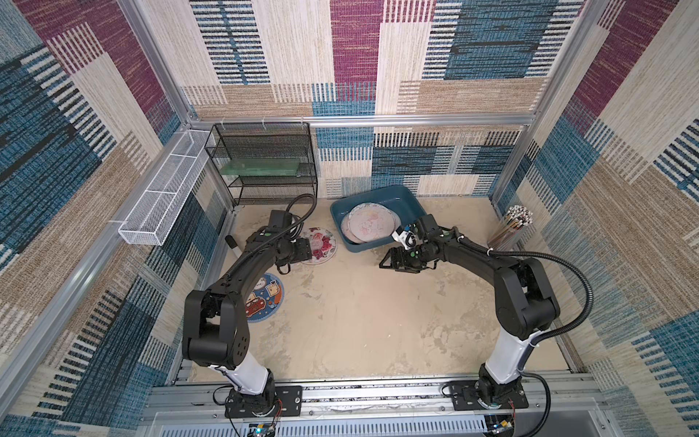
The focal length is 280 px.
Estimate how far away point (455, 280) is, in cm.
98.4
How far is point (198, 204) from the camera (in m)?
1.023
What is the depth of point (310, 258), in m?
0.835
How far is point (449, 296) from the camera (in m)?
0.944
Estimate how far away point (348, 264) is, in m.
1.032
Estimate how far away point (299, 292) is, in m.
0.960
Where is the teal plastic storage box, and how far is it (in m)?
(410, 210), 1.172 m
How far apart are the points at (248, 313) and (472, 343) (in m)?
0.719
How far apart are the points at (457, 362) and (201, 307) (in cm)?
71.5
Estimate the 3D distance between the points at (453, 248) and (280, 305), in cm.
60.1
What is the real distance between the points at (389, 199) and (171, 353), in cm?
95.5
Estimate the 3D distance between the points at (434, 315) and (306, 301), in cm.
43.0
